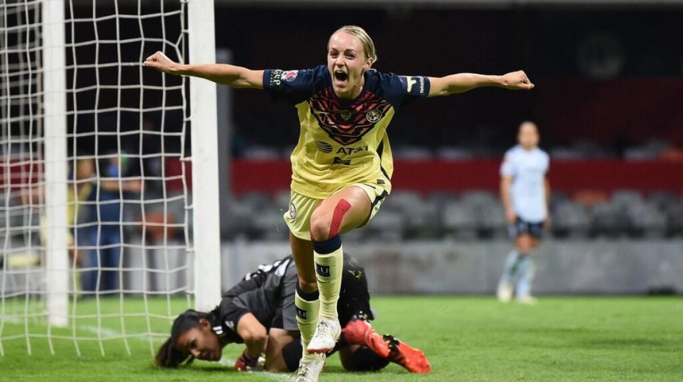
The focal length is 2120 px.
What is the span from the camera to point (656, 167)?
119ft

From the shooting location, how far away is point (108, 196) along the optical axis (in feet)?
88.9

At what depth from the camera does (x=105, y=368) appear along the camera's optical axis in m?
13.6

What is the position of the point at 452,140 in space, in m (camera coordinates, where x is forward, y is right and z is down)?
(40.34, 2.10, -0.95)

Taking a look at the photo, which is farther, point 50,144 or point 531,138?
point 531,138

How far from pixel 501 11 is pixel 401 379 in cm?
2952

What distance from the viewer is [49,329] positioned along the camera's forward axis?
16.6m

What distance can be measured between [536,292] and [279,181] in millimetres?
6194

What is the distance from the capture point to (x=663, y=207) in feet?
114

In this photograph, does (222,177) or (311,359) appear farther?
(222,177)

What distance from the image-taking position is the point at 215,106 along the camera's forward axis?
15.0 m

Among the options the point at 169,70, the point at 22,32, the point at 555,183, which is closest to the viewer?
the point at 169,70

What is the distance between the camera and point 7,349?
16.1m

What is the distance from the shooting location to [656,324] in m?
19.5

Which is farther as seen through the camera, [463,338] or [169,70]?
[463,338]

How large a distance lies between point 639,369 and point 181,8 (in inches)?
180

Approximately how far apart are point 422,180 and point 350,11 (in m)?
5.38

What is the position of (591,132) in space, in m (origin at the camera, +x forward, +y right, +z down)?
(40.84, 4.80, -1.13)

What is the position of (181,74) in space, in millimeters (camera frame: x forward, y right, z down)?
(11281, -851, -617)

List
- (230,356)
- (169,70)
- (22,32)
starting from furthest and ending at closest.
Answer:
(22,32) > (230,356) > (169,70)

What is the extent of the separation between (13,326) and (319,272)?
367 inches

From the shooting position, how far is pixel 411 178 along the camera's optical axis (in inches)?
1412

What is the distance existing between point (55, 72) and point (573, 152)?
21.5m
